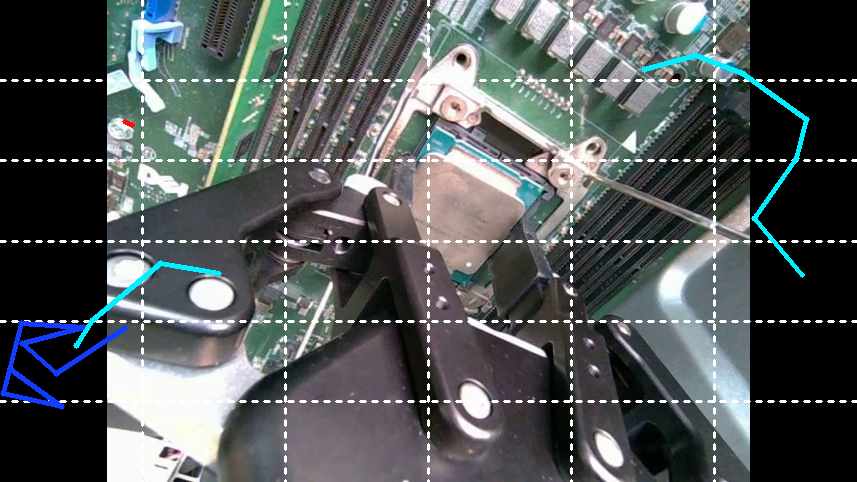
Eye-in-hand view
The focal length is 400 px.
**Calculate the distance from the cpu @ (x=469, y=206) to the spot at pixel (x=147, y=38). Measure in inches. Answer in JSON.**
{"value_in": 4.4}

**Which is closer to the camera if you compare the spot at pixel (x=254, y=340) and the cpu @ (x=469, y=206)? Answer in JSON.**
{"value": "cpu @ (x=469, y=206)"}

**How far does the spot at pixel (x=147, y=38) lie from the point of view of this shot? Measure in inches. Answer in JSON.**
{"value_in": 4.5}

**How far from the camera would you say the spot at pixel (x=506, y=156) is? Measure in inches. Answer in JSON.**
{"value_in": 5.6}

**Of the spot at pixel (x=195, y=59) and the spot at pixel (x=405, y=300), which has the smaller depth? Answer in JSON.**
{"value": "spot at pixel (x=405, y=300)"}

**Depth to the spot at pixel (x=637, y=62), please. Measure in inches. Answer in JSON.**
{"value_in": 4.9}

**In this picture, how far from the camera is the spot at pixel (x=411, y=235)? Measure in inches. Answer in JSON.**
{"value_in": 3.8}

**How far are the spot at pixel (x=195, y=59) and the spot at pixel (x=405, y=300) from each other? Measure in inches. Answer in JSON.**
{"value_in": 4.5}

